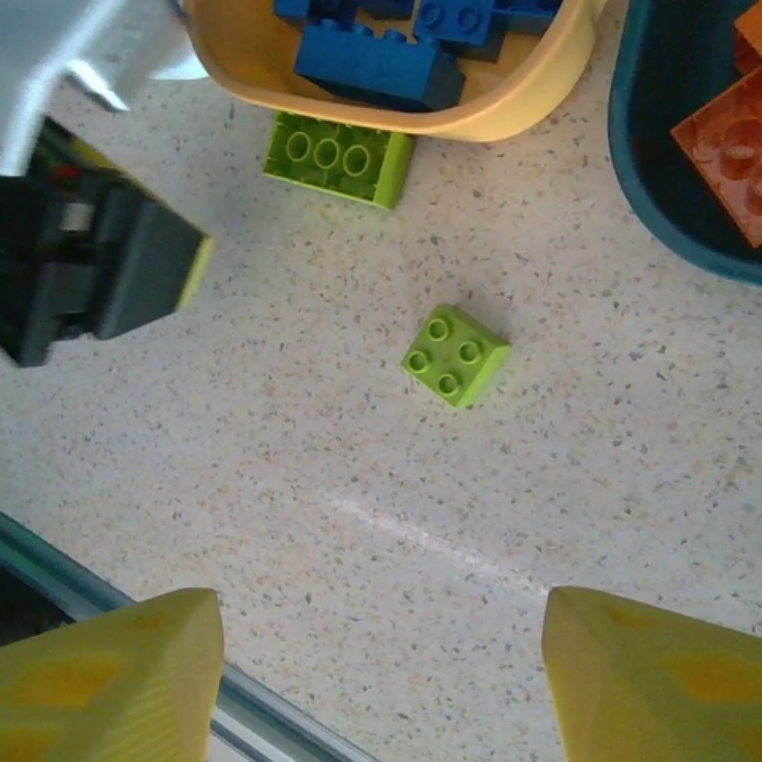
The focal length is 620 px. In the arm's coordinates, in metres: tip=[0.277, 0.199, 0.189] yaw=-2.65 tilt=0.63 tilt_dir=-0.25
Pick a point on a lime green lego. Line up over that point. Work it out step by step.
Lime green lego: pixel (456, 353)
Spot straight below the gripper: (590, 452)
Gap right in the image ~ -0.049 m
Gap up in the image ~ 0.041 m
Image right, in the arm's axes = (cos(yaw), sin(yaw)) = (cos(-2.65), sin(-2.65)) = (-0.882, -0.472)
Image up, in the arm's axes = (-sin(yaw), cos(yaw)) = (0.472, -0.882)
Move = gap right * image right + gap up * image up = -0.049 * (-0.882, -0.472) + 0.041 * (0.472, -0.882) = (0.063, -0.013) m
New position = tip + move = (0.277, 0.199) + (0.063, -0.013) = (0.340, 0.186) m
Distance to move = sqrt(0.063**2 + (-0.013)**2) = 0.064 m
Lined up already (within 0.02 m)? 0.064 >= 0.02, so no
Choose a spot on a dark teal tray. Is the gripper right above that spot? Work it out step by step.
Dark teal tray: pixel (675, 62)
Spot straight below the gripper: (590, 452)
Gap right in the image ~ 0.031 m
Gap up in the image ~ 0.133 m
Image right, in the arm's axes = (cos(yaw), sin(yaw)) = (cos(-2.65), sin(-2.65)) = (-0.882, -0.472)
Image up, in the arm's axes = (-sin(yaw), cos(yaw)) = (0.472, -0.882)
Move = gap right * image right + gap up * image up = 0.031 * (-0.882, -0.472) + 0.133 * (0.472, -0.882) = (0.035, -0.132) m
New position = tip + move = (0.277, 0.199) + (0.035, -0.132) = (0.312, 0.067) m
Distance to move = sqrt(0.035**2 + (-0.132)**2) = 0.137 m
Lined up (within 0.02 m)? 0.137 >= 0.02, so no
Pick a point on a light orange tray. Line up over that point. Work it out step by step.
Light orange tray: pixel (245, 46)
Spot straight below the gripper: (590, 452)
Gap right in the image ~ -0.129 m
Gap up in the image ~ 0.169 m
Image right, in the arm's axes = (cos(yaw), sin(yaw)) = (cos(-2.65), sin(-2.65)) = (-0.882, -0.472)
Image up, in the arm's axes = (-sin(yaw), cos(yaw)) = (0.472, -0.882)
Move = gap right * image right + gap up * image up = -0.129 * (-0.882, -0.472) + 0.169 * (0.472, -0.882) = (0.194, -0.088) m
New position = tip + move = (0.277, 0.199) + (0.194, -0.088) = (0.471, 0.111) m
Distance to move = sqrt(0.194**2 + (-0.088)**2) = 0.213 m
Lined up already (within 0.02 m)? 0.213 >= 0.02, so no
